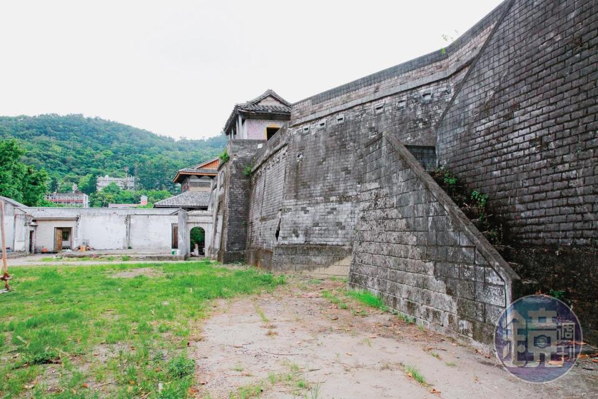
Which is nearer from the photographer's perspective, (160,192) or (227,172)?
(227,172)

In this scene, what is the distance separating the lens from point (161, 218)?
1031 inches

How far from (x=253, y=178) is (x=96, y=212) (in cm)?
1310

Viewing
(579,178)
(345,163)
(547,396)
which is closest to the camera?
(547,396)

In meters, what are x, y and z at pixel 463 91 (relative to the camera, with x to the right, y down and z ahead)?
(3.24, -2.12, 7.28)

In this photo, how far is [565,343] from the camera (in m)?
4.60

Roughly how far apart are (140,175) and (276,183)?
56436 mm

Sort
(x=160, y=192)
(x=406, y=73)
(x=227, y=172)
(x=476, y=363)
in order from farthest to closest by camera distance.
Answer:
(x=160, y=192), (x=227, y=172), (x=406, y=73), (x=476, y=363)

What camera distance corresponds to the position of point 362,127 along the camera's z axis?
39.9 feet

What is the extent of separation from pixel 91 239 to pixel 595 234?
28.2 m

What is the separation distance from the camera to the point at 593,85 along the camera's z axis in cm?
477

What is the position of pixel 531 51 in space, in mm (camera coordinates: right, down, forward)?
(3690, -2352, 5859)

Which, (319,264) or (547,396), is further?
(319,264)

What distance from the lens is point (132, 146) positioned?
7612 centimetres

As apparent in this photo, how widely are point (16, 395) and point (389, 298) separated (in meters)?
5.28

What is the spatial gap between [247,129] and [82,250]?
13541 mm

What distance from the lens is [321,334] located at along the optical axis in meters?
5.36

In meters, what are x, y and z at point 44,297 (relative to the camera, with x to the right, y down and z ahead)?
(-5.84, 2.24, 8.45)

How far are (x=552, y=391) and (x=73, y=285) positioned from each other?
10946 millimetres

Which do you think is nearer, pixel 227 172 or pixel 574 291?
pixel 574 291

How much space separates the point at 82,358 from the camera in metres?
4.33

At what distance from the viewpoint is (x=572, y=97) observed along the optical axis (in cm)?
505

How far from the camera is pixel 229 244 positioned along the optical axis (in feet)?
65.9
